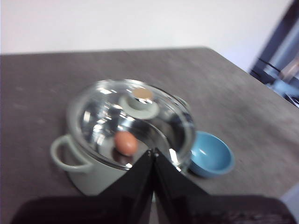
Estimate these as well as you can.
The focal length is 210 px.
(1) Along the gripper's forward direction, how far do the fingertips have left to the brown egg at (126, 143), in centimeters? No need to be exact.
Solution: 28cm
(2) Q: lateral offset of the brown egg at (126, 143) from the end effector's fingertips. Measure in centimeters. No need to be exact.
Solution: 5cm to the left
